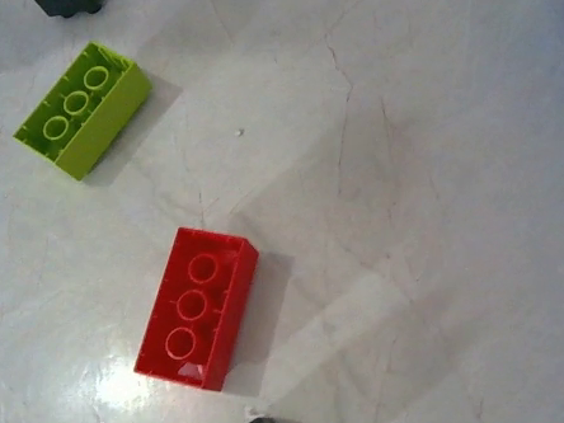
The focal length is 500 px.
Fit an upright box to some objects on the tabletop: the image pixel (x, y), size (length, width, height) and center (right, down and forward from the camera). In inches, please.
- red toy brick: [191, 334]; [2.5, 1.4, 1.0]; [-1.3, 1.7, 8.5] in
- green toy brick: [98, 94]; [2.5, 1.5, 0.9]; [-3.8, -1.9, 10.8] in

